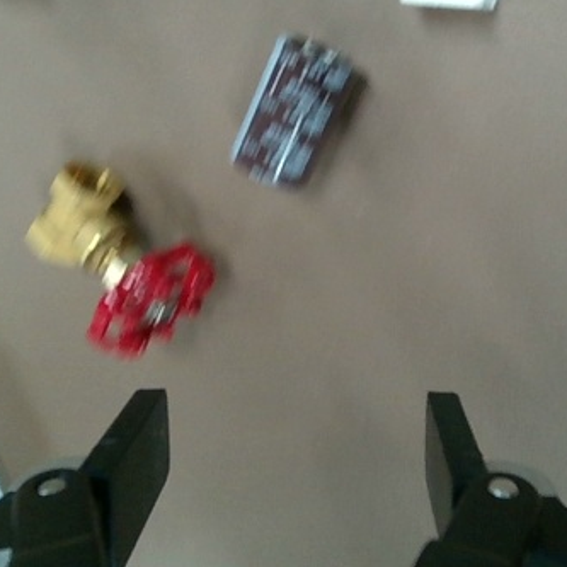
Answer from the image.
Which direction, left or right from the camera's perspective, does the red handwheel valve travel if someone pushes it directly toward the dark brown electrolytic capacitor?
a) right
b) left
a
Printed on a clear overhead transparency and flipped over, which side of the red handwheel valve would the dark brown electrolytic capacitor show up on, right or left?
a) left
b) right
a
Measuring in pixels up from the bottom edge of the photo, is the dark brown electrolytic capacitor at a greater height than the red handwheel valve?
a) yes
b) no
a
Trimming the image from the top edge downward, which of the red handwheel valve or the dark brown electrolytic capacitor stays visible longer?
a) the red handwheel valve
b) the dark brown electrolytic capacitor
a
